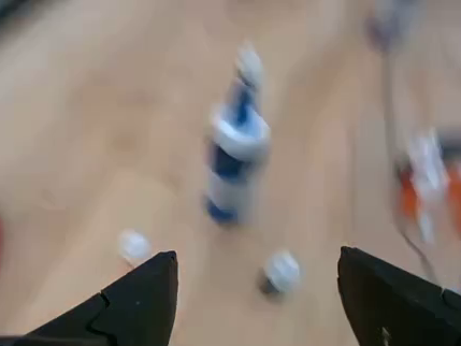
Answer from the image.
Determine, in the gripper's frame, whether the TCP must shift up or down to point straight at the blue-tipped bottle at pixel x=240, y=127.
up

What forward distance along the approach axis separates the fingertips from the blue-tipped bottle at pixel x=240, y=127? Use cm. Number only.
9.7

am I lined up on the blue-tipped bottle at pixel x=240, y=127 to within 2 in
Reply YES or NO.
YES

